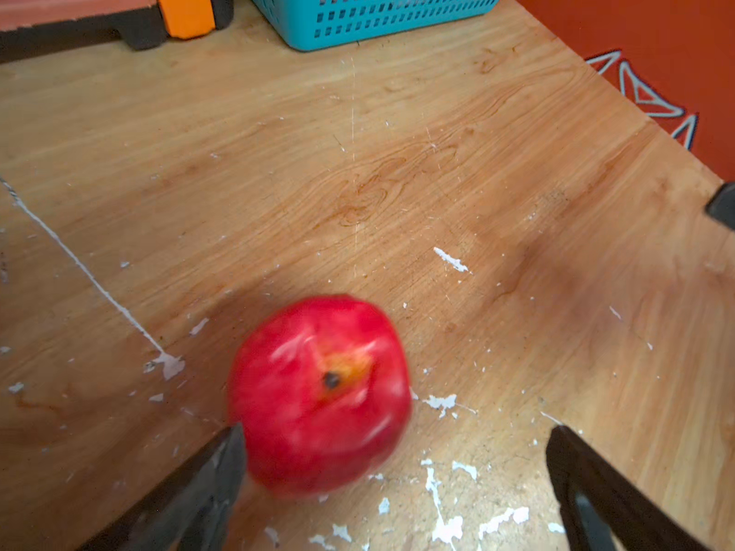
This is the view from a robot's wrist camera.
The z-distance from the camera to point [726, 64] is 336 mm.
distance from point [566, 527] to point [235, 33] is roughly 354 mm
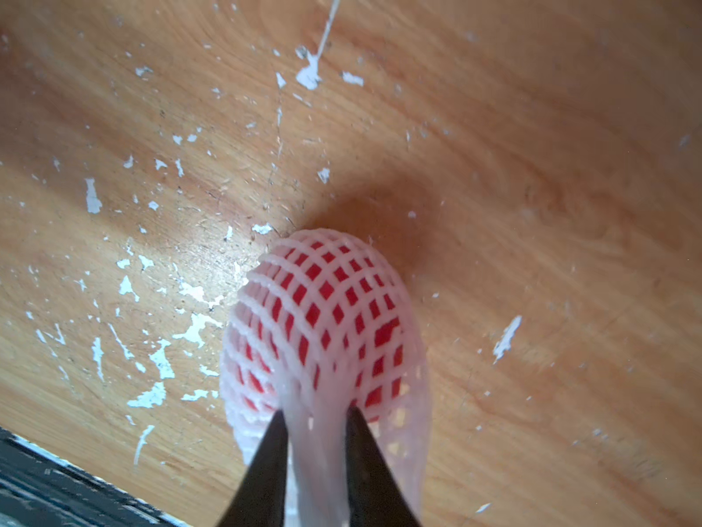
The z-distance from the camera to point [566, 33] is 135 mm.
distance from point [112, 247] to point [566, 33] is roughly 254 mm
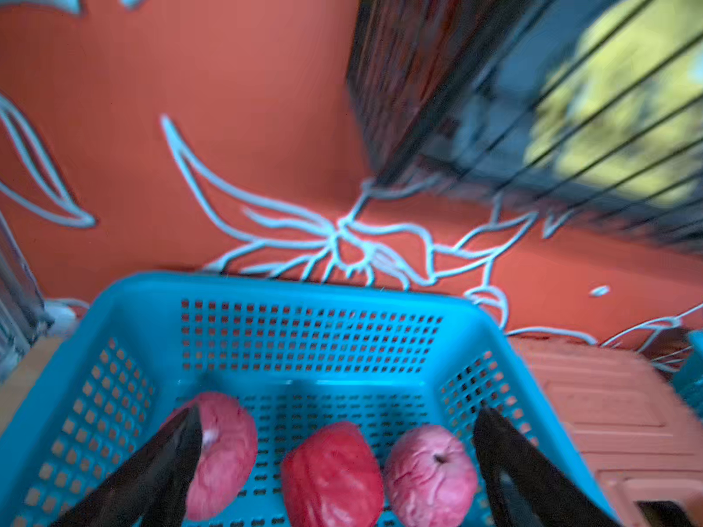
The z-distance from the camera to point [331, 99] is 205 mm.
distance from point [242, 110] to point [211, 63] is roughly 30 mm
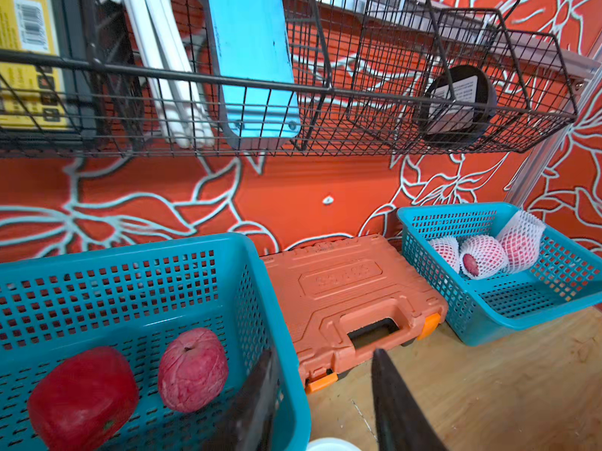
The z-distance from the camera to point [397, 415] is 64 mm.
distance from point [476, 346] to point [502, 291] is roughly 172 mm
